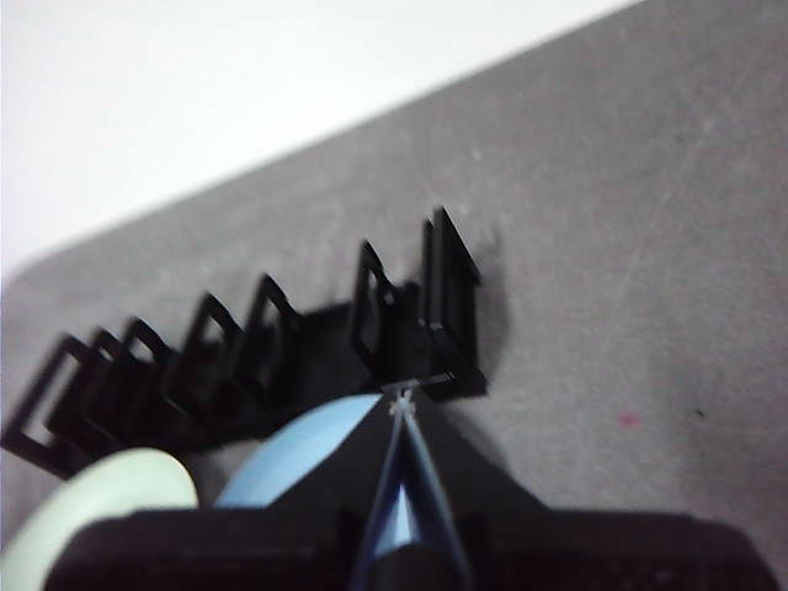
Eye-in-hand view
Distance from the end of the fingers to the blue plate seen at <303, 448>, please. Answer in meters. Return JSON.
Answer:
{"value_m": 0.29}
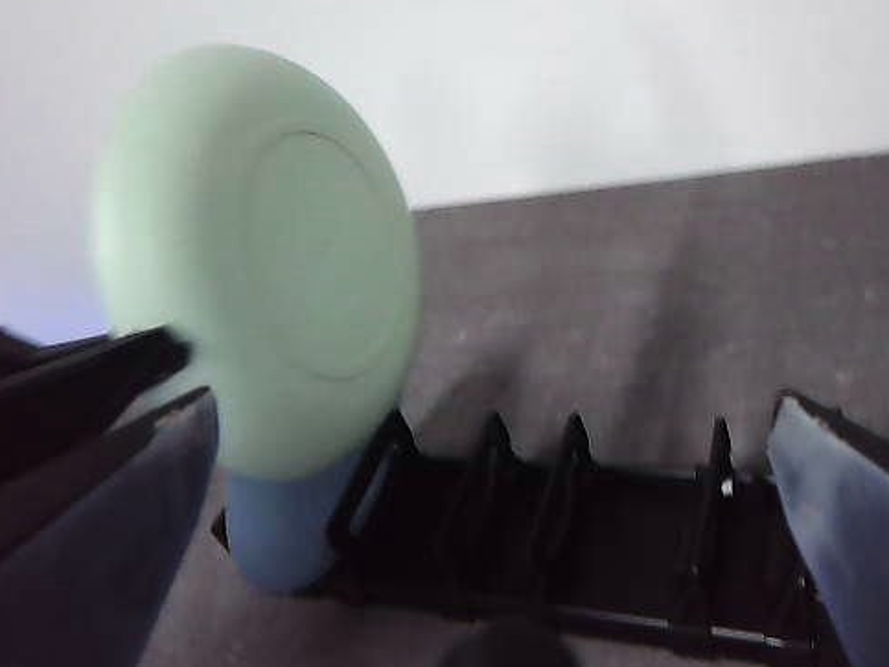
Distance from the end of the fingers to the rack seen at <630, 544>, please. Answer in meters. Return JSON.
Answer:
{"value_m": 0.44}
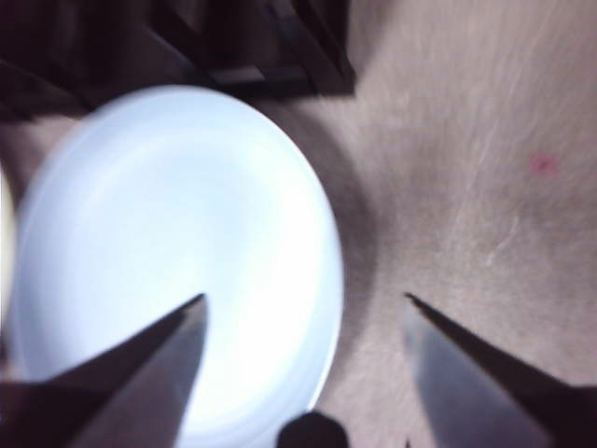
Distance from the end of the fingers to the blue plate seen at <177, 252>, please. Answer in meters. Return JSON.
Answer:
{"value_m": 0.13}
